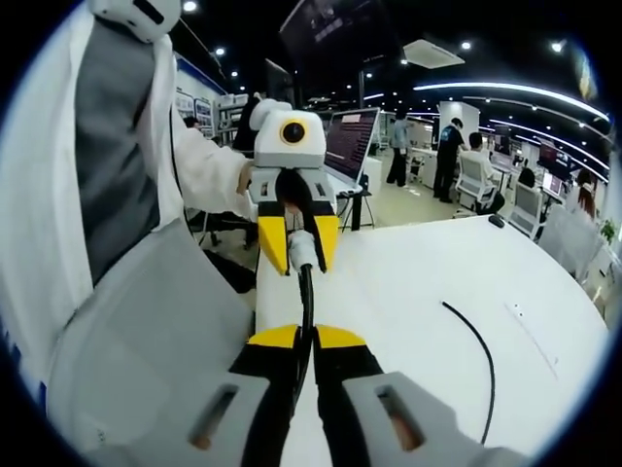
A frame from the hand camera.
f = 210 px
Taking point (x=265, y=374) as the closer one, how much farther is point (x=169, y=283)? Depth difference is 156 millimetres.
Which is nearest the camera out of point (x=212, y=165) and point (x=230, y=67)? Point (x=212, y=165), it seems.
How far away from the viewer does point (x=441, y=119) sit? That's 4484 millimetres.
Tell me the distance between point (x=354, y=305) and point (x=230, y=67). Estimated: 5009 millimetres.
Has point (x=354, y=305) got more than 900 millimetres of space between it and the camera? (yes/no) No.
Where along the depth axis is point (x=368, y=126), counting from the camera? 505 millimetres, roughly.
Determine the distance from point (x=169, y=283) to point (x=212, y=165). Estimated: 187 millimetres.
